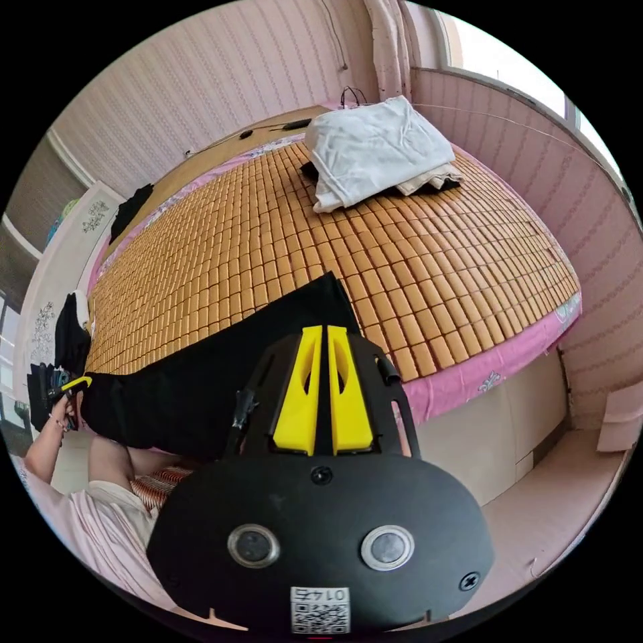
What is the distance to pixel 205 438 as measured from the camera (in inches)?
9.33

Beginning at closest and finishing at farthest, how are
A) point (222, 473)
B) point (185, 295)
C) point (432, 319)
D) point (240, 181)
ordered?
point (222, 473)
point (432, 319)
point (185, 295)
point (240, 181)

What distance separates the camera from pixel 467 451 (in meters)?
0.536

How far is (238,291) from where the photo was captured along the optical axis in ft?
1.010

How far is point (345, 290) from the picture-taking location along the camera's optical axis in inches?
10.55

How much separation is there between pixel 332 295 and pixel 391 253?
119 millimetres

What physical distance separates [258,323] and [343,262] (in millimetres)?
160

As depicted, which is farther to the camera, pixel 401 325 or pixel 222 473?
pixel 401 325

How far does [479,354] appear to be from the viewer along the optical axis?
0.201m

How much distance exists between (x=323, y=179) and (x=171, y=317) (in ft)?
1.395

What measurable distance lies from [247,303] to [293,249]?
12.3cm

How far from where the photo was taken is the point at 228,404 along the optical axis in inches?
9.68

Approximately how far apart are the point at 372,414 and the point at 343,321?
191mm

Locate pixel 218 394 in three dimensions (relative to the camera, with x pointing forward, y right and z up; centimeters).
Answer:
(25.1, -15.9, -10.2)

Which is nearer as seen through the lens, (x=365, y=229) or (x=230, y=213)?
(x=365, y=229)

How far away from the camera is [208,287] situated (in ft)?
1.077

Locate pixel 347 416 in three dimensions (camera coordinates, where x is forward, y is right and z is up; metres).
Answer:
(0.066, 0.010, -0.034)

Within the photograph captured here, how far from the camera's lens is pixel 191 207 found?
1.606 feet

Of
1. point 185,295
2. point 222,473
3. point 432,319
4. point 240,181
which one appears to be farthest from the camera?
point 240,181

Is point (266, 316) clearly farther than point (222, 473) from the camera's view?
Yes

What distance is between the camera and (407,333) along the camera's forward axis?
0.231 metres

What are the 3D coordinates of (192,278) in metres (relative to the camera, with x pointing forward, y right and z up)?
(0.346, -0.283, 0.107)

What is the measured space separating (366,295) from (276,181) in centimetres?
44.0
